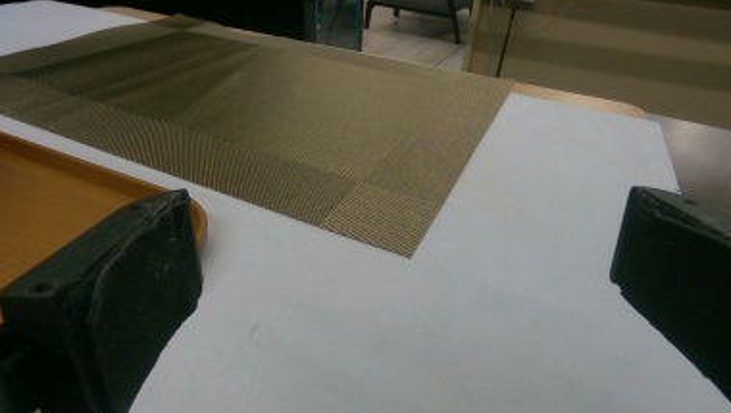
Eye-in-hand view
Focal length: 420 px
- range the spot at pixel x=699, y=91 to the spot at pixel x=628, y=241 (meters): 1.607
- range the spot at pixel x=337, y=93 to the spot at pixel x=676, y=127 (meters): 2.437
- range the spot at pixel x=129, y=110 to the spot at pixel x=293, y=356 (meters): 0.266
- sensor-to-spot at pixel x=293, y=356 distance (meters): 0.158
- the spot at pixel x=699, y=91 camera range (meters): 1.282
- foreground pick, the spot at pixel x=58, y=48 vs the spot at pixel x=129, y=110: spot at pixel x=129, y=110
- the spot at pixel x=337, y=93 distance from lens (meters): 0.379
